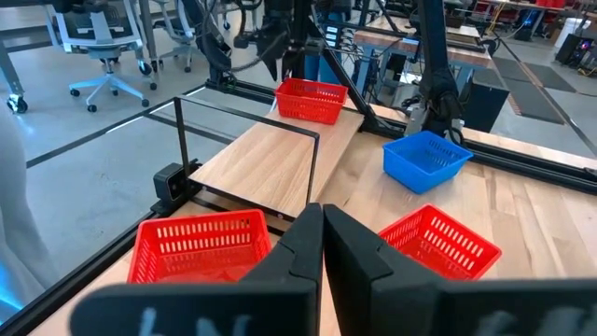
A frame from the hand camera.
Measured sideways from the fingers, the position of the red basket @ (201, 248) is 0.141 m left.
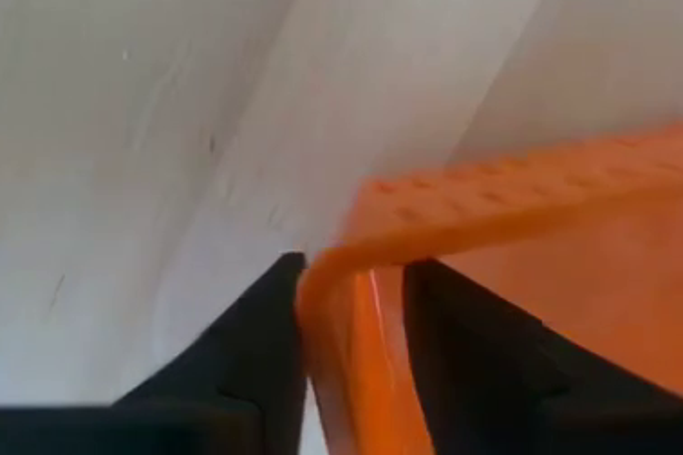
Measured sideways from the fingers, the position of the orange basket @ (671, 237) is 0.073 m right.
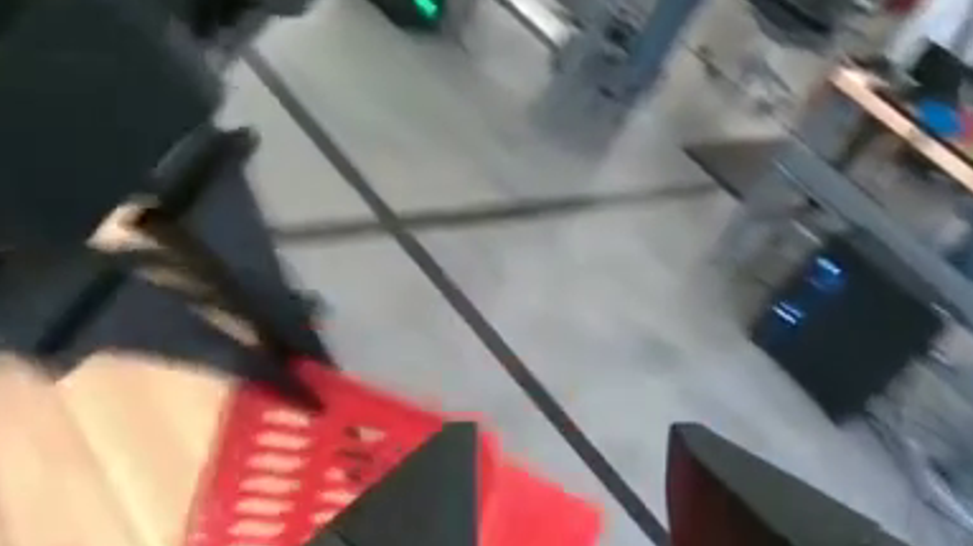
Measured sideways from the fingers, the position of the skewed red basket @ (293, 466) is 0.065 m left.
